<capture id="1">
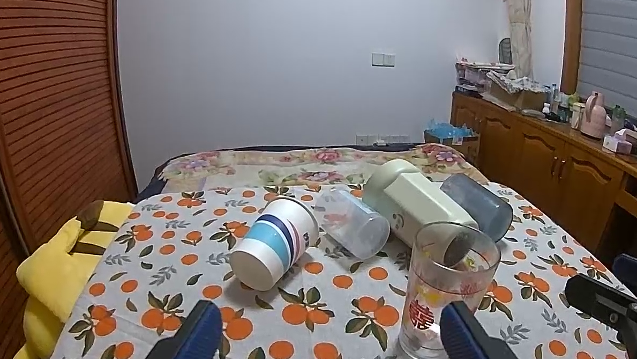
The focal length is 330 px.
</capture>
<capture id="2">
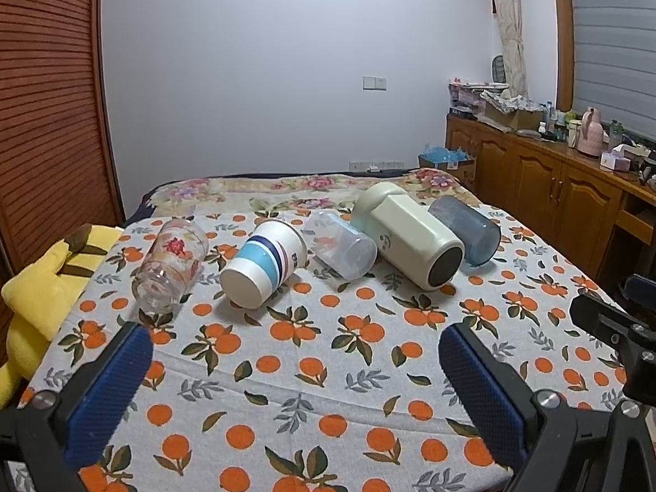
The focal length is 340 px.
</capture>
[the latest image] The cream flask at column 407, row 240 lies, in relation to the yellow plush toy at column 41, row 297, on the right side of it in the image.
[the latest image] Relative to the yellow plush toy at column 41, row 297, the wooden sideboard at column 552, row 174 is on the right in the image.
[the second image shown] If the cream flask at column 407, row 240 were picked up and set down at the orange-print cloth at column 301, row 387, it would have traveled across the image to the left.
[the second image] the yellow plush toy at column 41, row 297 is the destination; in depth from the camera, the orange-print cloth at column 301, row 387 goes farther
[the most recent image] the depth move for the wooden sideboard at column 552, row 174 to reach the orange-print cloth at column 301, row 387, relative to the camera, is closer
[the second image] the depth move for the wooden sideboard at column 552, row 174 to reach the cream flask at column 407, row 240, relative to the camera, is closer
